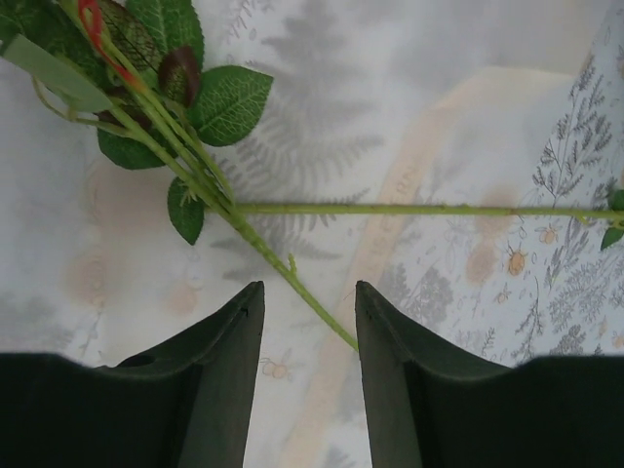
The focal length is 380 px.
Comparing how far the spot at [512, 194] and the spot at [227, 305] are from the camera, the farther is the spot at [512, 194].
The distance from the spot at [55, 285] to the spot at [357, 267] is 16 centimetres.
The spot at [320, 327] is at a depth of 24 centimetres.
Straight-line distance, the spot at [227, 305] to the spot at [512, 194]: 24 centimetres.
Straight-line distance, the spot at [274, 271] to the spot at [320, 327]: 5 centimetres.
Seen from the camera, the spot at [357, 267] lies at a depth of 24 centimetres.
